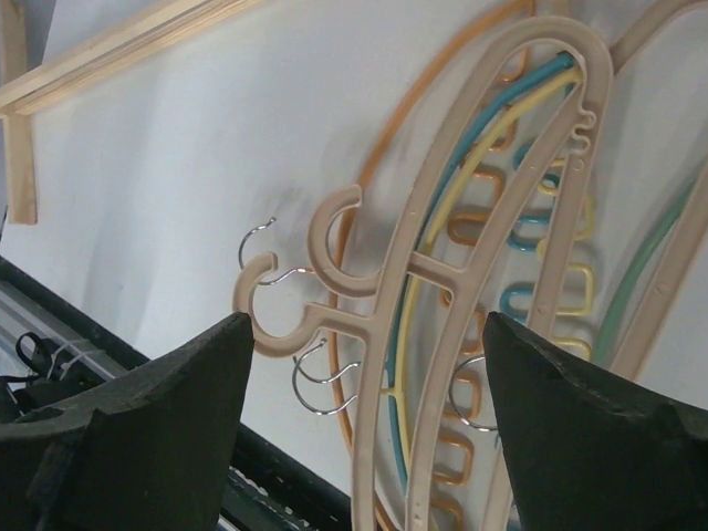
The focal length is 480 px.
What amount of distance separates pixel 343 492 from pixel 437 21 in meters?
0.368

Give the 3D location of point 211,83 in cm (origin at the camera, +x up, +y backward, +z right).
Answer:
(16.9, -44.8, -13.2)

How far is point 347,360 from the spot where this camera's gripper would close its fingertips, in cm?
23.1

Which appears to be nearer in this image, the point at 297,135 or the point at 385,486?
the point at 385,486

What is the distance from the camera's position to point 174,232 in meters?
0.469

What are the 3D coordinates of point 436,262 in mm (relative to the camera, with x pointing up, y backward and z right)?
(2, -308, 54)

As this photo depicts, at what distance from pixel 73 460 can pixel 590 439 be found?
7.5 centimetres

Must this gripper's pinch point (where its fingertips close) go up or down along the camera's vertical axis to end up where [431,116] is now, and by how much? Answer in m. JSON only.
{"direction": "up", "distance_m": 0.125}

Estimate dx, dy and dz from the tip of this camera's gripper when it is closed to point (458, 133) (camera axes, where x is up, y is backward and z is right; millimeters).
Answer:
(101, -153, 62)

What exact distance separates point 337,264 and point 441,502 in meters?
0.189

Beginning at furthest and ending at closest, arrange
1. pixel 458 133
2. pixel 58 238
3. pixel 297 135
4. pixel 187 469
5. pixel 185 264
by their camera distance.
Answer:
pixel 58 238, pixel 185 264, pixel 297 135, pixel 458 133, pixel 187 469

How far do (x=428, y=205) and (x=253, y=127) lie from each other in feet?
0.635

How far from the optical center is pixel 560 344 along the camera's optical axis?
0.991 ft

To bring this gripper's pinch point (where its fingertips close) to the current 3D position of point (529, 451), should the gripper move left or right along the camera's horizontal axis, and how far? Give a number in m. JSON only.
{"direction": "right", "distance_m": 0.035}

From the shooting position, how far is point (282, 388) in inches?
16.02

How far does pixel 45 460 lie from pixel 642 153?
1.056 feet

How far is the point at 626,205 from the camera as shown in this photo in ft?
0.934

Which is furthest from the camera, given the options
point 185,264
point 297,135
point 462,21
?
point 185,264

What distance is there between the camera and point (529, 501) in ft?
0.348

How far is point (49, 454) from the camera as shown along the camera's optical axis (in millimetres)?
56

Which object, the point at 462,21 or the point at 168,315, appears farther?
the point at 168,315

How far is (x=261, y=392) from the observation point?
1.368ft

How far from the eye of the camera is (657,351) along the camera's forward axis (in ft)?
0.907

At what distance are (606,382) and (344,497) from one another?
1.121ft

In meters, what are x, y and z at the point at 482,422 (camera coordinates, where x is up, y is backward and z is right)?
(-0.109, -0.327, 0.090)

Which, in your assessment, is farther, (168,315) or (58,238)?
(58,238)

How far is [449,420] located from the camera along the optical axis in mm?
336
